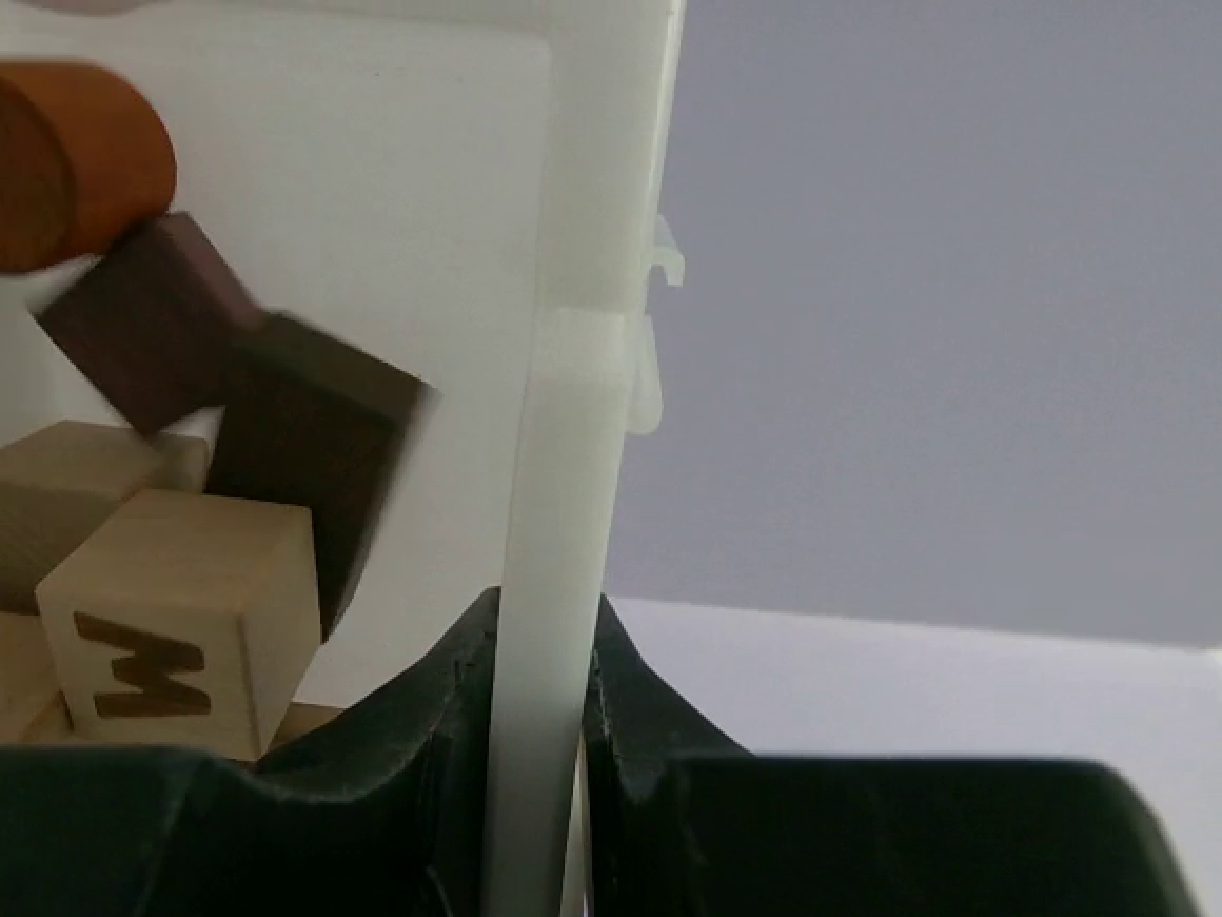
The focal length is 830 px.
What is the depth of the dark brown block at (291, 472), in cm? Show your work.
Physical size ≈ 3.3 cm
Edges: (215, 444), (379, 504)
Apparent size = √((379 − 215)² + (504 − 444)²) = 175 px
Distance = focal length × physical size / apparent size = 830 × 3.3 / 175 = 15.7 cm
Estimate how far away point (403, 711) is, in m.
0.089
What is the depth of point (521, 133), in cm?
14.6
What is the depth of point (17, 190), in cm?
13.0
